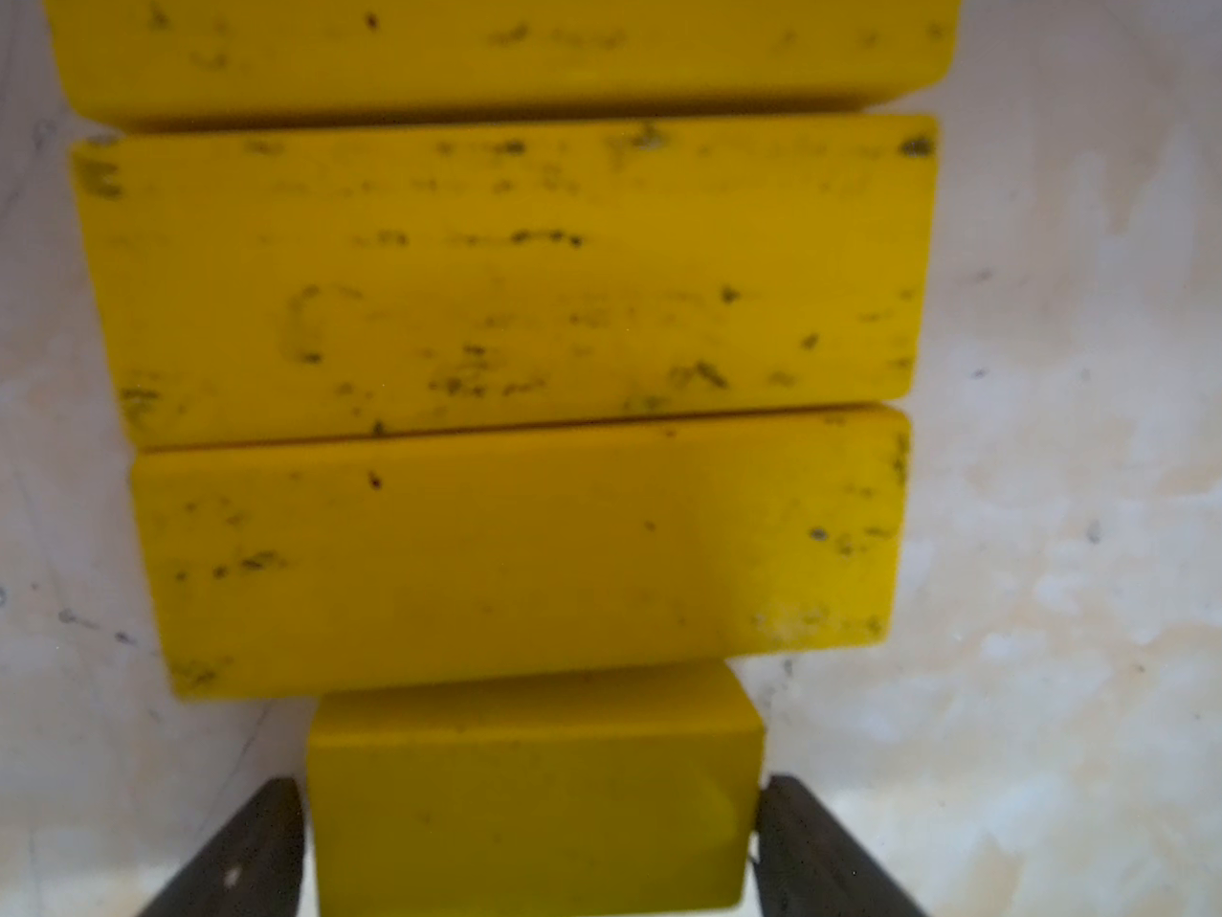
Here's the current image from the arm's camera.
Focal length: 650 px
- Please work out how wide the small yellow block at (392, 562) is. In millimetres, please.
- approx. 29 mm
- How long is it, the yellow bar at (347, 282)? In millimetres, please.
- approx. 88 mm
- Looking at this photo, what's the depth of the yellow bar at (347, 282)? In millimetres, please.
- approx. 67 mm
